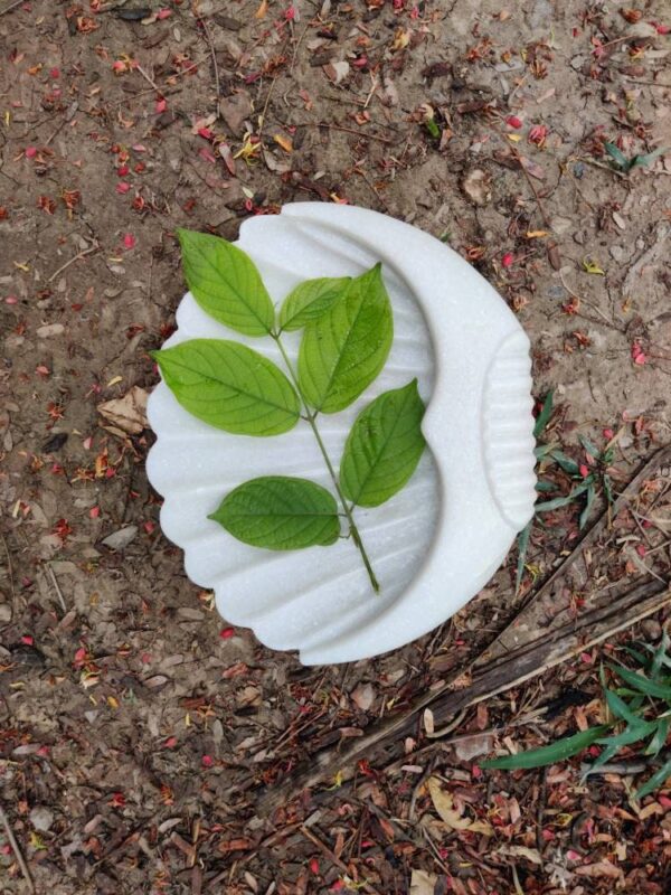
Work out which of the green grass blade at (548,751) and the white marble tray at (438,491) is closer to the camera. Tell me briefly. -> The white marble tray.
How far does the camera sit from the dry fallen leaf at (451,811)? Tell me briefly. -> That's 790 mm.
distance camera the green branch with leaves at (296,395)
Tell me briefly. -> About 674 mm.
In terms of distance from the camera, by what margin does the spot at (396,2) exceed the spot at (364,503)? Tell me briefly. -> Depth difference is 101 mm.
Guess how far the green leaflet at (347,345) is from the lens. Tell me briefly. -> The green leaflet at (347,345) sits about 665 mm away.
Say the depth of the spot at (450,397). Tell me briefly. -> Its depth is about 663 mm.
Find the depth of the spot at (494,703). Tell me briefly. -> The camera is 786 mm from the spot at (494,703).
